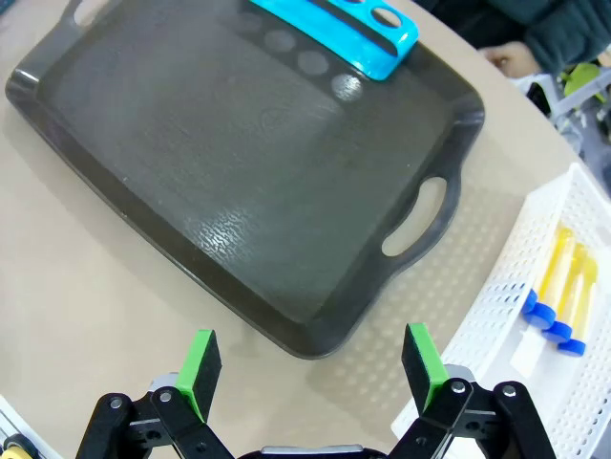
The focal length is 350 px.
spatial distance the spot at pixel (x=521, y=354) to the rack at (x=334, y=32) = 0.350m
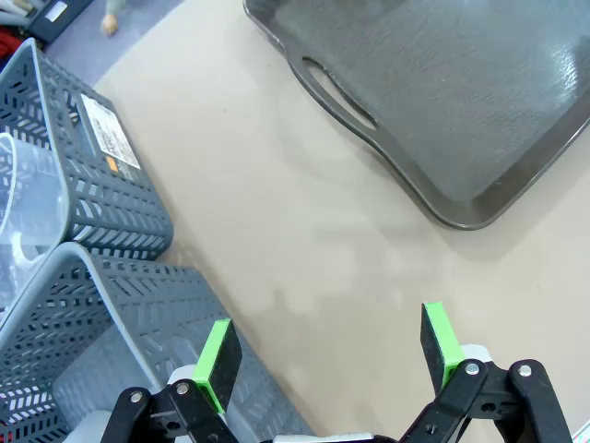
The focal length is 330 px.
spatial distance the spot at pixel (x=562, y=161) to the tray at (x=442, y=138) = 0.110m
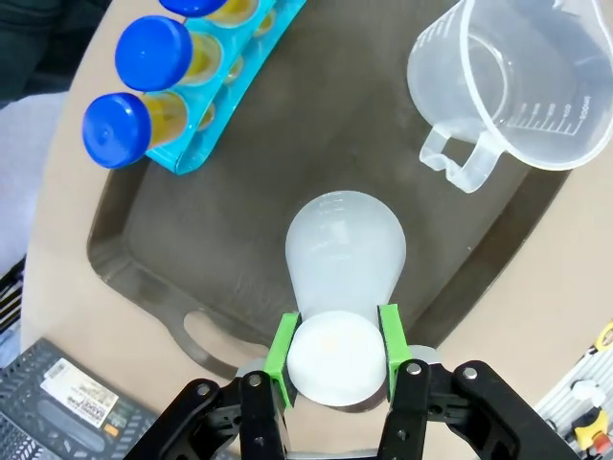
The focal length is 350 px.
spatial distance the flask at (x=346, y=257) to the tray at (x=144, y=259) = 0.191m
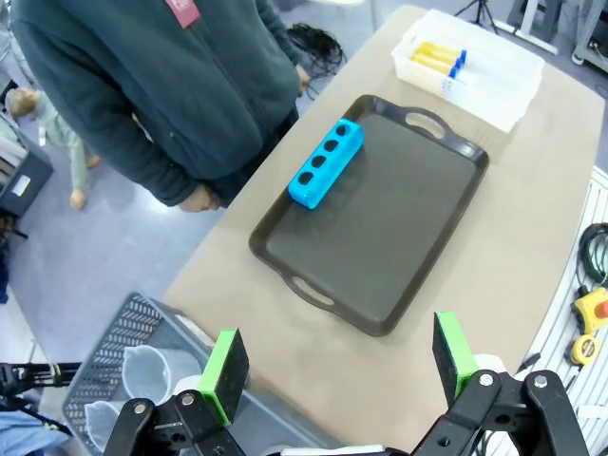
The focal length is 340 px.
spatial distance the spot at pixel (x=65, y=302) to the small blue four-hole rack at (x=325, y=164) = 1.988m
